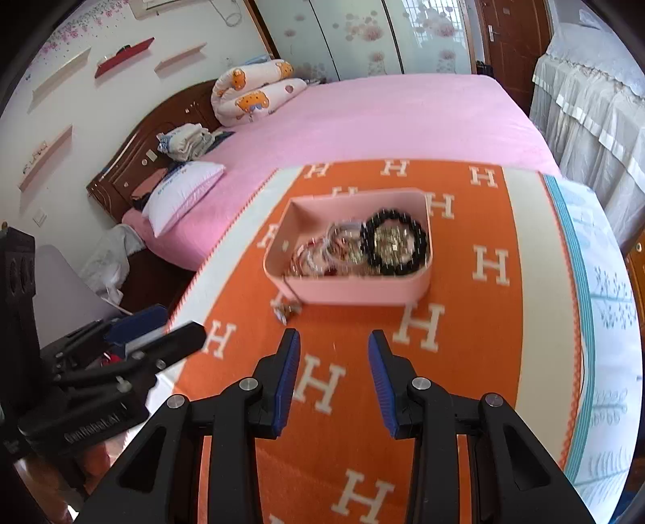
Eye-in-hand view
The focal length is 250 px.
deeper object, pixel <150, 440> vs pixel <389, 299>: pixel <389, 299>
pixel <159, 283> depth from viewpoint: 113.3 cm
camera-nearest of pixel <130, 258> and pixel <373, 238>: pixel <373, 238>
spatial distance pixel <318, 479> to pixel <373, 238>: 24.4 cm
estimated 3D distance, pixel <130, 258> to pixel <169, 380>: 111.2 cm
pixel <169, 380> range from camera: 26.9 cm
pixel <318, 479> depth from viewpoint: 16.7 cm
